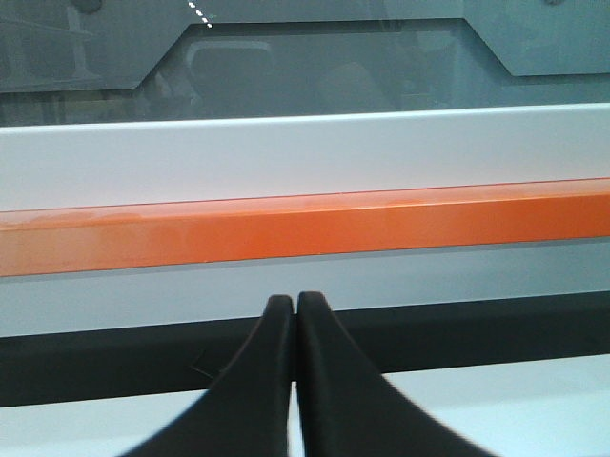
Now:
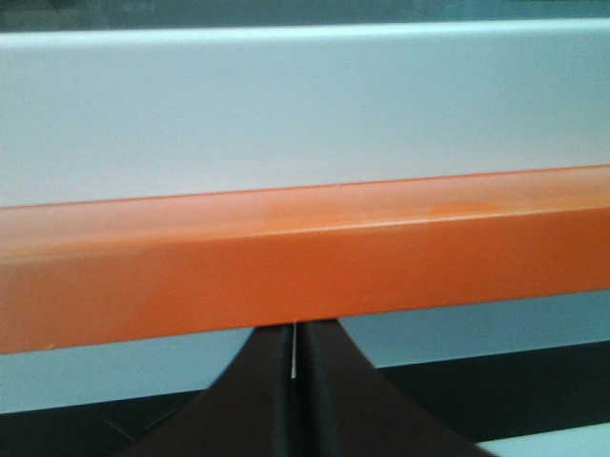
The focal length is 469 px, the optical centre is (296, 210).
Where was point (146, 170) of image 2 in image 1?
[254, 177]
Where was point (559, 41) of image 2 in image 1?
[473, 110]
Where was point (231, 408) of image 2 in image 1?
on the gripper
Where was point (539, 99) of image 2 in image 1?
[464, 141]
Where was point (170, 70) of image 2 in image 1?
[271, 126]
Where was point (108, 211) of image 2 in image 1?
[237, 195]
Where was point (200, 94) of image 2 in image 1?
[285, 138]
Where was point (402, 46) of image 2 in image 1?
[388, 113]
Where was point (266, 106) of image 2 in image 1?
[318, 144]
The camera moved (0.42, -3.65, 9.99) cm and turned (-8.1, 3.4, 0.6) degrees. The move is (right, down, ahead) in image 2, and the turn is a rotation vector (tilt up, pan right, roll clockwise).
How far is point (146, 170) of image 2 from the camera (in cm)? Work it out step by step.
Same point in image 1: (254, 177)
Lens distortion: small
Without the rotation = (254, 177) rotated by (8.1, -3.4, -0.6) degrees = (224, 109)
Shift in x = 224 - 146 = 78 px
Pixels from centre = 224 - 296 = -72 px
Depth = (focal length * move right - pixels from centre * move ahead) / shift = (469 * 0.42 - (-72) * 9.99) / 78 = (196.98 - (-719.28)) / 78 = 916.26 / 78 = 11.7 cm
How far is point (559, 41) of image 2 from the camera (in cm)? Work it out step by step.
Same point in image 1: (473, 110)
Lens distortion: small
Without the rotation = (473, 110) rotated by (8.1, -3.4, -0.6) degrees = (447, 39)
Shift in x = 447 - 559 = -112 px
Pixels from centre = 447 - 296 = 151 px
Depth = (focal length * move right - pixels from centre * move ahead) / shift = (469 * 0.42 - 151 * 9.99) / (-112) = (196.98 - 1508.49) / (-112) = -1311.51 / (-112) = 11.7 cm
